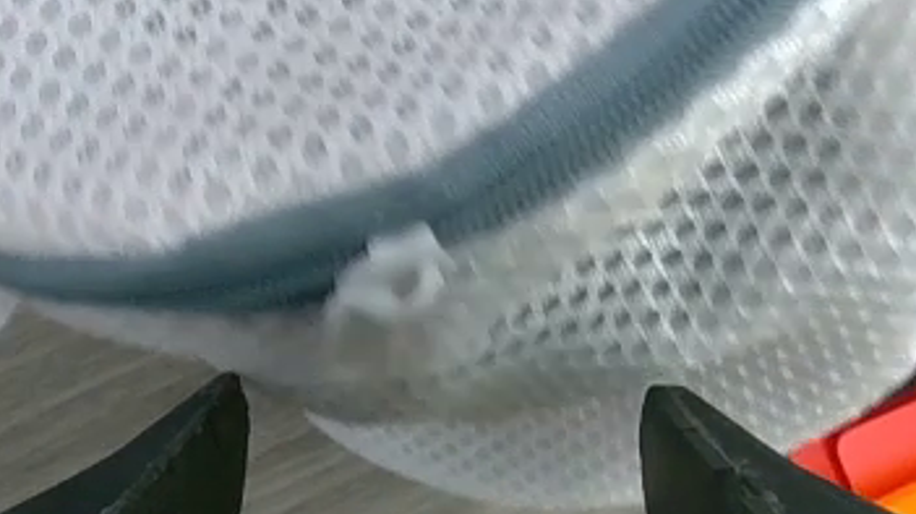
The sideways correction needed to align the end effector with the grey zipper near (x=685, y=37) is 0.024 metres to the right.
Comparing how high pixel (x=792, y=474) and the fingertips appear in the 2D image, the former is lower.
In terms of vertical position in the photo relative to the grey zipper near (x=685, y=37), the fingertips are further down.
